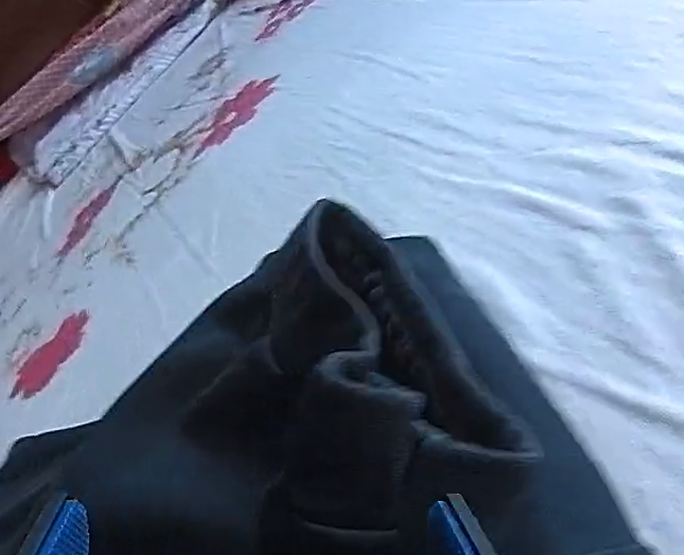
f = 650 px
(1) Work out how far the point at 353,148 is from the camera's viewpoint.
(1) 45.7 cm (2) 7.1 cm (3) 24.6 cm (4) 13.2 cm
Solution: (1)
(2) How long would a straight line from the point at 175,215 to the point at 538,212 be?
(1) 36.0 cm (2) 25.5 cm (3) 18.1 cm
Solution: (1)
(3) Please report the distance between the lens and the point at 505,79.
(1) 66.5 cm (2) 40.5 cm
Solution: (2)
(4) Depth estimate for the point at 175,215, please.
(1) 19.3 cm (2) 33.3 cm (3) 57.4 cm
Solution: (3)
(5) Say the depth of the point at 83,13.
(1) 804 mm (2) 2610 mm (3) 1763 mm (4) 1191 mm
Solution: (3)
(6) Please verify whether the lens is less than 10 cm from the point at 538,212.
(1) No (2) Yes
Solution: (1)
